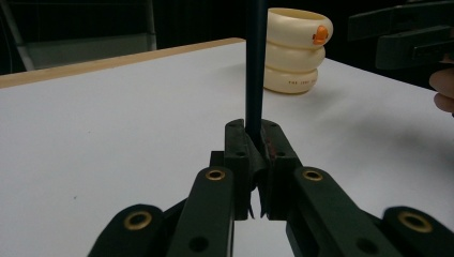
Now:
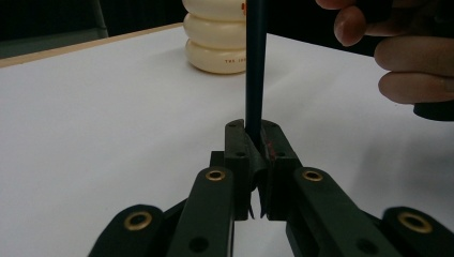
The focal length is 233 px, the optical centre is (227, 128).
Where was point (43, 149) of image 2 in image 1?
[142, 143]
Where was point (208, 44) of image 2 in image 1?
[273, 65]
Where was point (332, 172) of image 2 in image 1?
[391, 196]
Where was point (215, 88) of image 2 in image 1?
[276, 105]
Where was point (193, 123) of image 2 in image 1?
hidden
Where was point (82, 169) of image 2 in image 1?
[176, 164]
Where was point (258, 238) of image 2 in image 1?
hidden
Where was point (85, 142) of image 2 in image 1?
[173, 142]
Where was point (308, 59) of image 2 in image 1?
[360, 85]
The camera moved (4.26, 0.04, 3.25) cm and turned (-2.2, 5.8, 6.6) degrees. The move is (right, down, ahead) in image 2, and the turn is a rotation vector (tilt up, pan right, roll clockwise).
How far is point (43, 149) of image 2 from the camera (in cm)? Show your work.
Match in image 1: (142, 143)
Lens distortion: small
Without the rotation = (142, 143) rotated by (2.2, -5.8, -6.6) degrees = (116, 146)
Parallax in x = 116 - 43 = 73 px
Pixels from centre = 116 - 227 = -111 px
Depth = (focal length * move right - pixels from centre * move ahead) / parallax = (233 * 4.26 - (-111) * 3.25) / 73 = (992.58 - (-360.75)) / 73 = 1353.33 / 73 = 18.5 cm
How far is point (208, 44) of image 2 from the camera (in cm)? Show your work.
Match in image 1: (273, 65)
Lens distortion: small
Without the rotation = (273, 65) rotated by (2.2, -5.8, -6.6) degrees = (241, 53)
Parallax in x = 241 - 208 = 33 px
Pixels from centre = 241 - 227 = 14 px
Depth = (focal length * move right - pixels from centre * move ahead) / parallax = (233 * 4.26 - 14 * 3.25) / 33 = (992.58 - 45.5) / 33 = 947.08 / 33 = 28.7 cm
